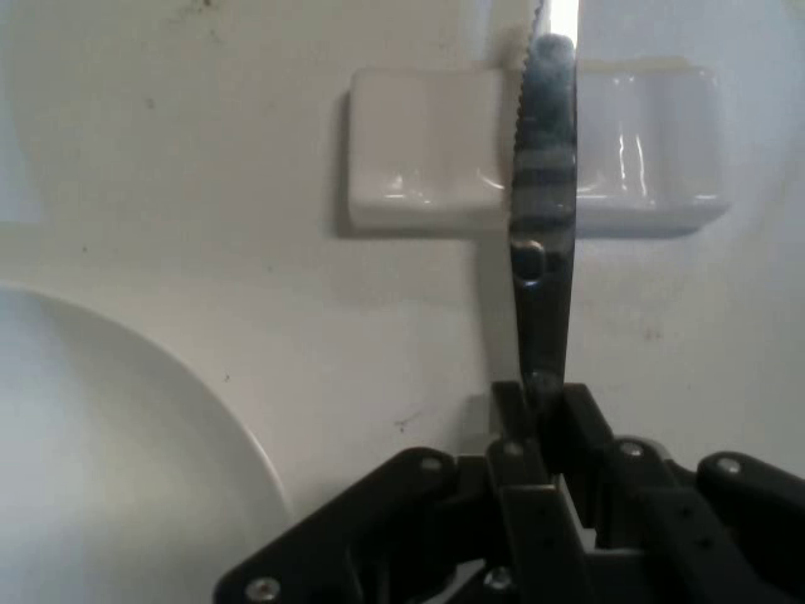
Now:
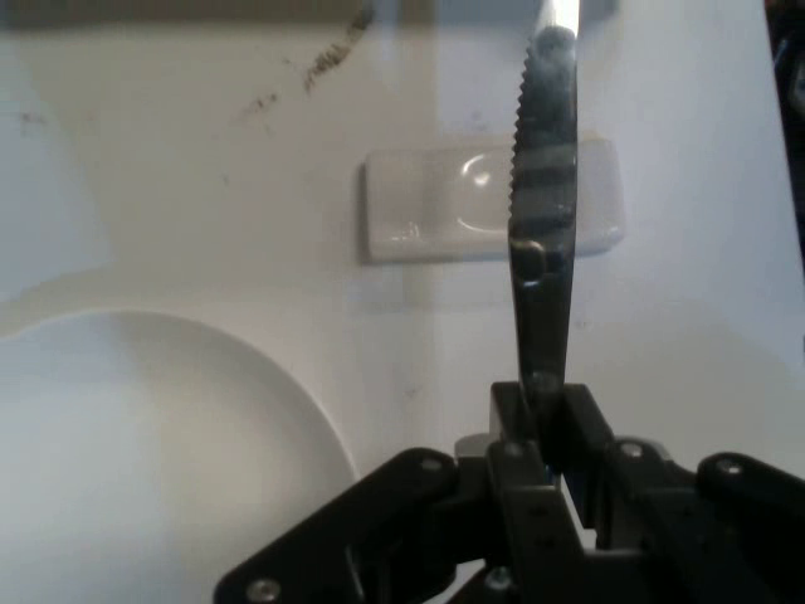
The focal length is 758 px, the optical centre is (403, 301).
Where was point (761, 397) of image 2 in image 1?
out of view
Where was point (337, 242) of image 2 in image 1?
[307, 201]
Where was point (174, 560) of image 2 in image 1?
out of view
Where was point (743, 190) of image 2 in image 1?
out of view
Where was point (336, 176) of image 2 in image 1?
[310, 108]
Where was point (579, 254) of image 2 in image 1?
[653, 234]
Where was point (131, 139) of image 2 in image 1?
[23, 43]
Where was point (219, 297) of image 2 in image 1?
[134, 272]
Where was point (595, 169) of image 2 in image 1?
[685, 109]
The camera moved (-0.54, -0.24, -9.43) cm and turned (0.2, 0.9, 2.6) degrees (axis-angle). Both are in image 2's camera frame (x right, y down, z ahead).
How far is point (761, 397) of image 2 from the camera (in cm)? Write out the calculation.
Match in image 1: out of view, so can't triangulate
Depth ≈ 31.9 cm
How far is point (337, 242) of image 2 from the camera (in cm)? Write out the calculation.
Match in image 1: (307, 201)
Lens distortion: small
Without the rotation = (307, 201) rotated by (-0.2, -0.9, -2.6) degrees = (291, 208)
Disparity in x = 291 - 337 = -46 px
Pixels from centre = 291 - 403 = -112 px
Depth = (focal length · move right - pixels from centre · move ahead) / disparity = (758 · (-0.54) - (-112) · (-9.43)) / (-46) = (-409.32 - 1056.16) / (-46) = -1465.48 / (-46) = 31.9 cm
